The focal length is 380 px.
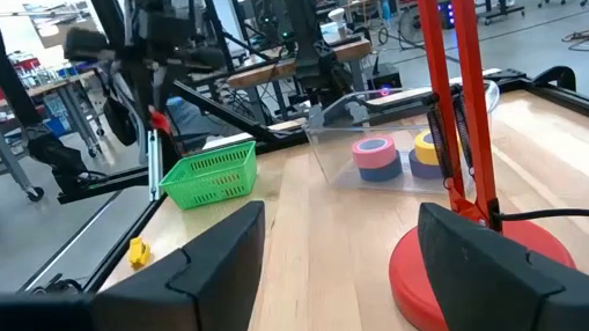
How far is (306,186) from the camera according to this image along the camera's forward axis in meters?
0.58

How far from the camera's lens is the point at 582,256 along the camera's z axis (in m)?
0.31

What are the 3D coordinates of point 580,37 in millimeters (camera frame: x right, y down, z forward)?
(2686, -1199, 3344)

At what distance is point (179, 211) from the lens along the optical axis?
2.085ft

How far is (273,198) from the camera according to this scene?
1.902 feet

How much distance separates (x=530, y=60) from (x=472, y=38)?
3.81 m

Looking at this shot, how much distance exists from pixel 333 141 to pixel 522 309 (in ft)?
1.49

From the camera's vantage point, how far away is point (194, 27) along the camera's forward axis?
1.605ft

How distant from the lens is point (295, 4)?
66.2 centimetres

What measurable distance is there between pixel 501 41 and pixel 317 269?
4789 mm

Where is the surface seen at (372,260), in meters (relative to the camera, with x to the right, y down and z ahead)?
(0.080, 0.098, 0.386)

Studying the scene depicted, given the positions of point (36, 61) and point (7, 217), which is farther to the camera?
point (36, 61)

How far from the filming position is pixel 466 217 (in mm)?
291

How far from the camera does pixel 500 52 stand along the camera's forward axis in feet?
12.48

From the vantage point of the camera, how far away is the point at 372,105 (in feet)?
2.49

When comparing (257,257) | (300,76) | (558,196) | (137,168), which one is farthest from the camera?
(137,168)

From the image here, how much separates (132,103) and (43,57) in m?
4.75

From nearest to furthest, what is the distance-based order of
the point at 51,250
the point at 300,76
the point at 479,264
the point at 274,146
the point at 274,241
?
the point at 479,264 < the point at 274,241 < the point at 300,76 < the point at 274,146 < the point at 51,250

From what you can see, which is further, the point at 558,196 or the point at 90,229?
the point at 90,229

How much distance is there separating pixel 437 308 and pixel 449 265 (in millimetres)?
227

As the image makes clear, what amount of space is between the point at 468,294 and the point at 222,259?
0.05 m

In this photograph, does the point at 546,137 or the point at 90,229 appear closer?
the point at 546,137

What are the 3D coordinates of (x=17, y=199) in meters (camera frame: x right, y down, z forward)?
(-2.842, 0.350, 3.958)
